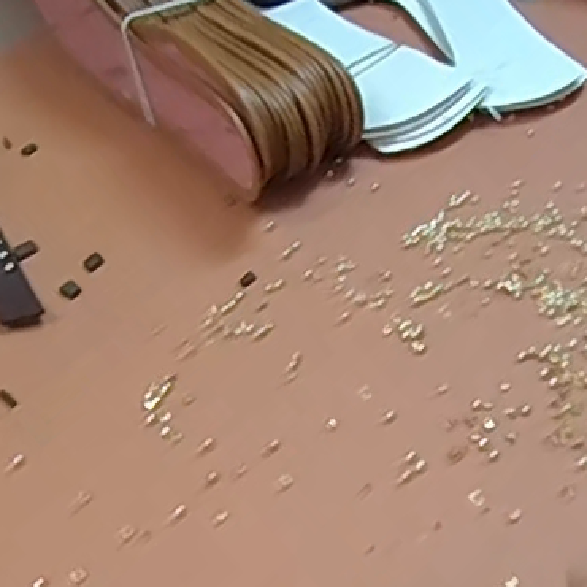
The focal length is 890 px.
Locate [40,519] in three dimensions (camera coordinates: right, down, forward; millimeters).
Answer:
(-91, 81, 322)

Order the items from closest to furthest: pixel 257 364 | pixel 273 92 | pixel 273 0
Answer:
pixel 257 364
pixel 273 92
pixel 273 0

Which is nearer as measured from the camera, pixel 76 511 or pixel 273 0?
pixel 76 511

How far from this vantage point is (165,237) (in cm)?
43.8

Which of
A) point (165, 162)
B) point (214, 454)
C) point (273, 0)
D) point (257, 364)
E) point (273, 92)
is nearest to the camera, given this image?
point (214, 454)

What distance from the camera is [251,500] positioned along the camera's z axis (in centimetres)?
32.6

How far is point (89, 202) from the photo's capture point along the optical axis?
0.460 m

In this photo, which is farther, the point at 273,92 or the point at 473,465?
the point at 273,92

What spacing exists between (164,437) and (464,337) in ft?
0.441

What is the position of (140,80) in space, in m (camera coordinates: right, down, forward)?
(-0.083, -0.116, 0.486)

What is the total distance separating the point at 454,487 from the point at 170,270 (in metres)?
0.172

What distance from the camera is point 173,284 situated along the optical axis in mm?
415

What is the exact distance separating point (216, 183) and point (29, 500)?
0.655ft

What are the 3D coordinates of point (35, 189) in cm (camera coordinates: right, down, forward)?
(-13.4, -5.4, 46.6)

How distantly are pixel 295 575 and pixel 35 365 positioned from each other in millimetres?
147

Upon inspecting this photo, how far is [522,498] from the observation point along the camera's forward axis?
12.71 inches

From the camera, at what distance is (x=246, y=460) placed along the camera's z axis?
338 millimetres

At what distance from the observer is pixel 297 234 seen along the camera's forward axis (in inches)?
17.07

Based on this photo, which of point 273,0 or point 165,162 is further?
point 273,0

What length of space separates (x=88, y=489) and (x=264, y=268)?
0.136 meters

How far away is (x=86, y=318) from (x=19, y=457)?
0.252 feet

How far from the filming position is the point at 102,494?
1.081 feet

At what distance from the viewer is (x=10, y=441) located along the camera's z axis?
349mm
